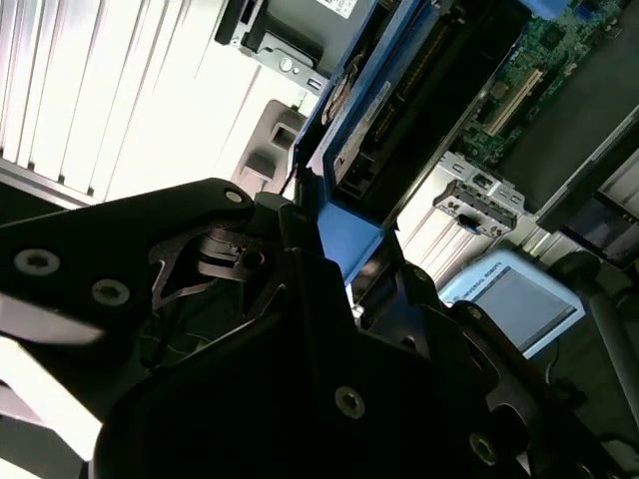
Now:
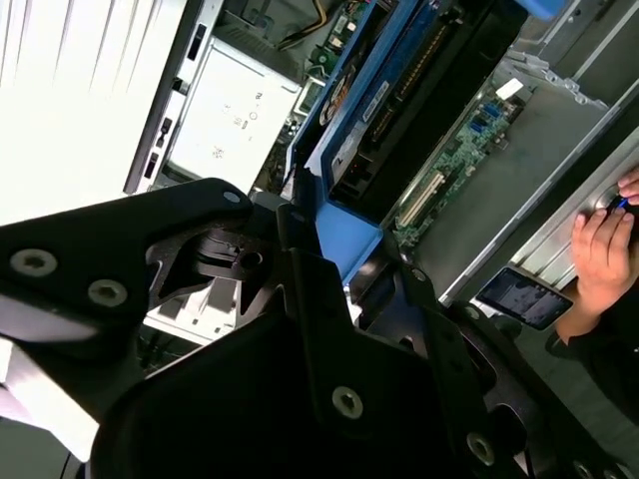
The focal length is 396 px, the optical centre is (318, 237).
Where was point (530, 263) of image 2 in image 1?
[618, 189]
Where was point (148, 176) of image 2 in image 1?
[247, 19]
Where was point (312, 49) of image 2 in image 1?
out of view
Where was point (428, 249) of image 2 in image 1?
[521, 159]
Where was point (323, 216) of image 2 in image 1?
moved
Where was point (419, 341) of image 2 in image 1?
on the gripper
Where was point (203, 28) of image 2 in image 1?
out of view
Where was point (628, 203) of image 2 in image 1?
out of view
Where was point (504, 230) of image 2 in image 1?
out of view
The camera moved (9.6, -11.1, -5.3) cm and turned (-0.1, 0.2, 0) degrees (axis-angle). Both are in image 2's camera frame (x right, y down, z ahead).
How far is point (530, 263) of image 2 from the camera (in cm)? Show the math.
Match in image 1: (618, 189)
Lens distortion: small
Corrected for the turn = (618, 189) rotated by (0.1, -0.2, 0) degrees = (616, 188)
Disparity in x = 616 - 530 = 86 px
Pixels from centre = 616 - 318 = 298 px
Depth = (focal length * move right - pixels from centre * move ahead) / disparity = (396 * 9.6 - 298 * (-5.3)) / 86 = (3801.6 - (-1579.4)) / 86 = 5381 / 86 = 62.6 cm
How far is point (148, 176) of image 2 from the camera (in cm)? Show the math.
Match in image 1: (247, 19)
Lens distortion: small
Corrected for the turn = (247, 19) rotated by (0.1, -0.2, 0) degrees = (246, 18)
Disparity in y = 18 - 176 = -158 px
Pixels from centre = 18 - 237 = -219 px
Depth = (focal length * move down - pixels from centre * move ahead) / disparity = (396 * (-11.1) - (-219) * (-5.3)) / (-158) = (-4395.6 - 1160.7) / (-158) = -5556.3 / (-158) = 35.2 cm
